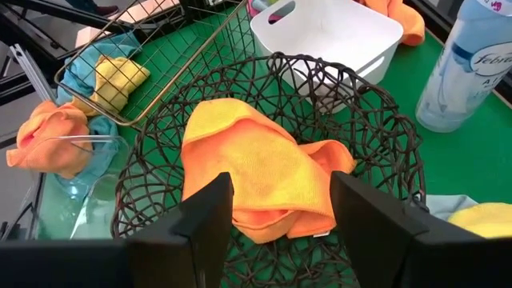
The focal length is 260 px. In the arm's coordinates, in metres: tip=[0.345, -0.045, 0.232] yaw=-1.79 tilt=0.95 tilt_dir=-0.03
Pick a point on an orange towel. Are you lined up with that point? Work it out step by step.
Orange towel: pixel (237, 143)
Spot straight below the gripper: (316, 263)
Error right in the image ≈ -0.073 m
Error up in the image ≈ 0.126 m
Image right, in the arm's axes = (cos(yaw), sin(yaw)) = (cos(-1.79), sin(-1.79)) = (-0.217, -0.976)
Image up, in the arm's axes = (-sin(yaw), cos(yaw)) = (0.976, -0.217)
Move = error right · image right + error up · image up = -0.073 · (-0.217, -0.976) + 0.126 · (0.976, -0.217) = (0.139, 0.044) m
Target = tip + move = (0.345, -0.045) + (0.139, 0.044) = (0.484, -0.001) m
Length of the move = √(0.139² + 0.044²) = 0.146 m
Lined up (within 0.02 m)? 0.146 ≥ 0.02, so no
